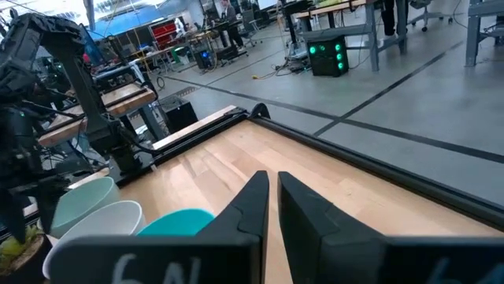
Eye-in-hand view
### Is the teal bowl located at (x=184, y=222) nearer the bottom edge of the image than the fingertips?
yes

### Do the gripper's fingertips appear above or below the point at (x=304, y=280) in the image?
above

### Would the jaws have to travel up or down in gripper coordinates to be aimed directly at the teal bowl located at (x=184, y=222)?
down

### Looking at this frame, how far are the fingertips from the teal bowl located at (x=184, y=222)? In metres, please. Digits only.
0.283

